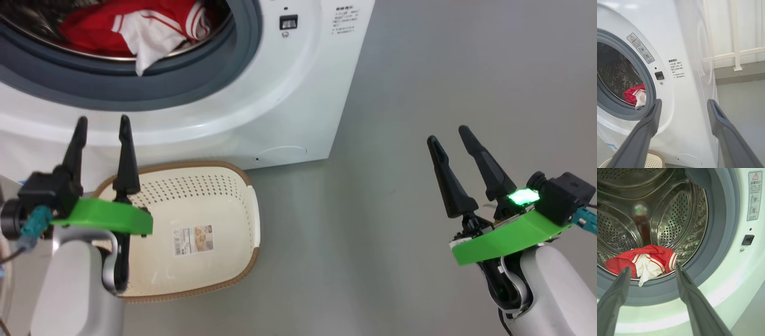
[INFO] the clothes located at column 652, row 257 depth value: 31 cm
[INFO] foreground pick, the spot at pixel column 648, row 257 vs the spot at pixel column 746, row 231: the spot at pixel column 746, row 231
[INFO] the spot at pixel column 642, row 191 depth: 39 cm
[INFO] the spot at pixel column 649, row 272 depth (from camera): 30 cm
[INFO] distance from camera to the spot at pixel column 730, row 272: 28 cm
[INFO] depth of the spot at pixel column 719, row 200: 20 cm
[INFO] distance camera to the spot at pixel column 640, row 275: 29 cm
